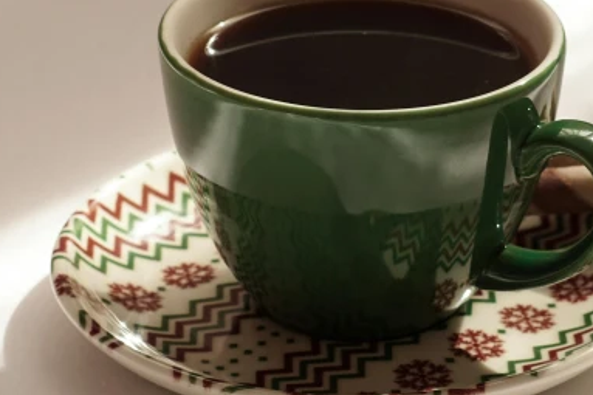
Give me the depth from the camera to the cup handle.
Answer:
The estimated depth of the cup handle from the camera is 0.524 metres.
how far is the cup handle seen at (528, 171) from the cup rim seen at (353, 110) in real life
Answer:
The vector from the cup rim seen at (353, 110) to the cup handle seen at (528, 171) has a length of 0.049 metres.
